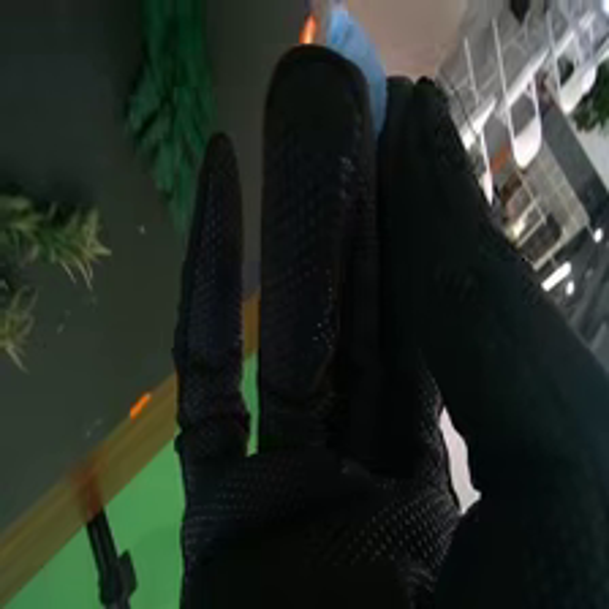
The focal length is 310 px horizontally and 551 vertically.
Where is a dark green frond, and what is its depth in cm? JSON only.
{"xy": [169, 101], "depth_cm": 14.9}
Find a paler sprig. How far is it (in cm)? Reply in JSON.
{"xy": [44, 243], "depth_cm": 14.1}
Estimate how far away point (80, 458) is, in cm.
28.4
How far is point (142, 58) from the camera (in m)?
0.136
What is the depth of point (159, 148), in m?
0.162
